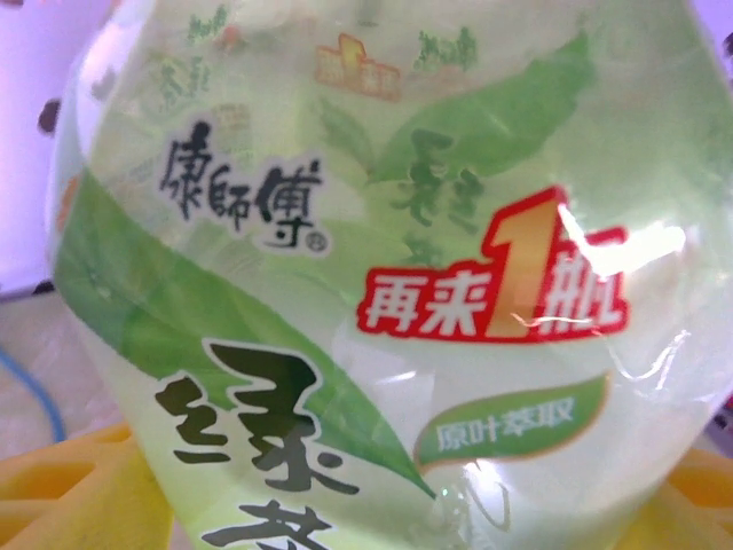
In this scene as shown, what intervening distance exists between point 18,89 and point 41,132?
1.70 inches

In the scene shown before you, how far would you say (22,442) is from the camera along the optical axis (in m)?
0.437

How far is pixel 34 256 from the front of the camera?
508 millimetres

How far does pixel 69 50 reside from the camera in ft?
1.241

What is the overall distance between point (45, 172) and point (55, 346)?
193 millimetres

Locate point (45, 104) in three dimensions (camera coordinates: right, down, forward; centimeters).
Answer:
(-28.9, -15.2, 40.0)

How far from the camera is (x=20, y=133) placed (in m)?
0.407

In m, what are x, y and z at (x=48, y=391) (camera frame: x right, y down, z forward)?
(-0.336, 0.123, 0.470)

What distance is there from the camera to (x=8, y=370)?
1.550 feet

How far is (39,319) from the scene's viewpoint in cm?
51.4

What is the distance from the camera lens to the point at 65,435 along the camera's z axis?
1.473ft

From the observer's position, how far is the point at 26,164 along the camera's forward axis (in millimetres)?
430

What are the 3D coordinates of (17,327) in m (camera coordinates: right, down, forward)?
(-0.393, 0.059, 0.502)

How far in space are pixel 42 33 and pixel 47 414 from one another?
1.173ft

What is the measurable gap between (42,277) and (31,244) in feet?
0.185

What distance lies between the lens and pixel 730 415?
2.287 ft
